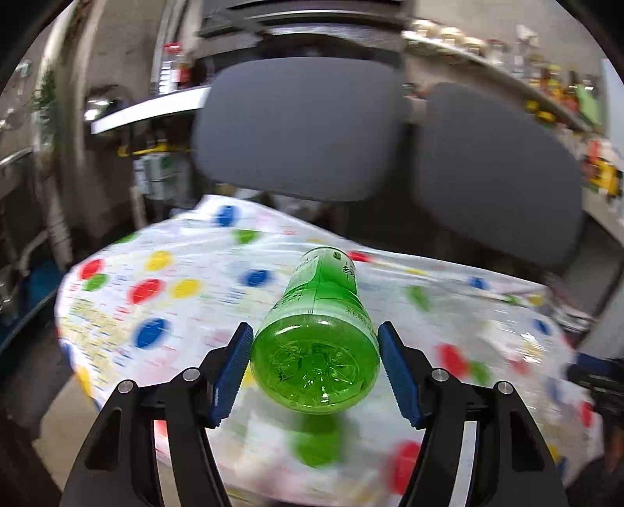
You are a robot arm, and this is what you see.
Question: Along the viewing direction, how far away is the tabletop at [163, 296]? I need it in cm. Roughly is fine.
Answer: ~25 cm

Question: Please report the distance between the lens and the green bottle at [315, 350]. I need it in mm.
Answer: ~105 mm

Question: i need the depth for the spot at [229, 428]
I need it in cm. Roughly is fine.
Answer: ~14 cm

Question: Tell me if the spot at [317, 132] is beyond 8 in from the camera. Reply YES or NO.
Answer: YES

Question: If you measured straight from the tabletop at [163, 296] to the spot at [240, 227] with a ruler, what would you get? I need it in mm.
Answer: ~213 mm

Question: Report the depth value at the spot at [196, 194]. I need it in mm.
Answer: ~1050 mm

